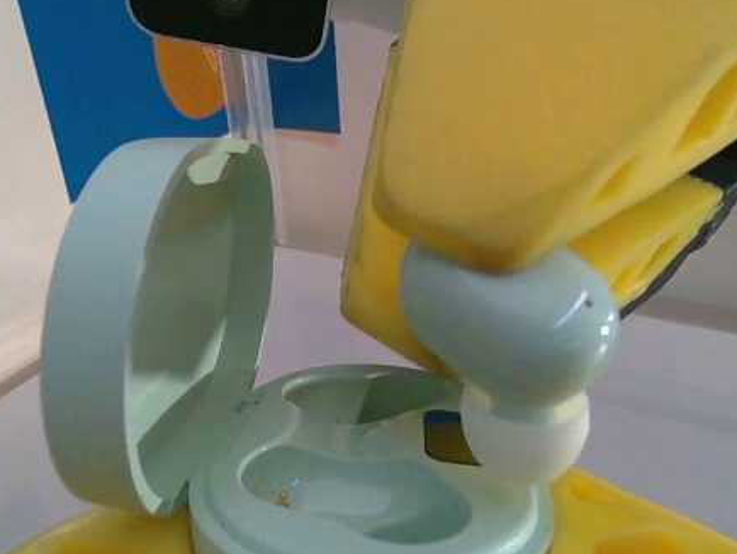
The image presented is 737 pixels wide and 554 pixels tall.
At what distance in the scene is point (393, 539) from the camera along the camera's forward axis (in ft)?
0.214

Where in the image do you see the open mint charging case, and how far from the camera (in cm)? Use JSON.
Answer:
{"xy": [364, 505], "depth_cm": 6.9}

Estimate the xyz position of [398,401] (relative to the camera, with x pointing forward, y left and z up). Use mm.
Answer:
(99, -4, -18)

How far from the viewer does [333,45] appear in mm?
759

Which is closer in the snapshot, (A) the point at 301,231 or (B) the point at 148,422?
(B) the point at 148,422

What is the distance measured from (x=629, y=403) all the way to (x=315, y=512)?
1.707 ft

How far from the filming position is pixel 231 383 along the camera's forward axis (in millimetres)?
101

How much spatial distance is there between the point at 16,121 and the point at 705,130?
2.041ft

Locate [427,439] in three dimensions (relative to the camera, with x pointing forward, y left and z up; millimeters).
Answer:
(83, -7, -20)

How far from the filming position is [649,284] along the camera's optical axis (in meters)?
0.104

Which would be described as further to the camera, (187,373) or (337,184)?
(337,184)

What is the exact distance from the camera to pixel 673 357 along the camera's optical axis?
586mm

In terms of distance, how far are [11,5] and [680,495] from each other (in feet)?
2.100

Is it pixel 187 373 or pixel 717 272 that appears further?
pixel 717 272

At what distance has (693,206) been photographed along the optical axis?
0.093 m

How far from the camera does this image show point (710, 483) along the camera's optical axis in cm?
45.7

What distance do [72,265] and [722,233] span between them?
0.704 metres

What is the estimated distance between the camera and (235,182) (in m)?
0.092
